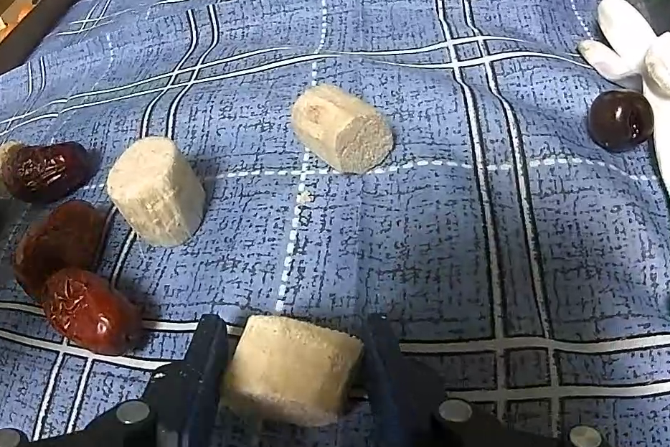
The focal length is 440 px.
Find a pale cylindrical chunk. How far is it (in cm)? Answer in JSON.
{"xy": [293, 370], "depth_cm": 9.8}
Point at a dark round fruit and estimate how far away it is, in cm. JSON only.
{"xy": [619, 119], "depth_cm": 12.7}
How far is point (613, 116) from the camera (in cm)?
12.8
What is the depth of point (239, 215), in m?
0.166
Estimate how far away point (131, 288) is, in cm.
15.8
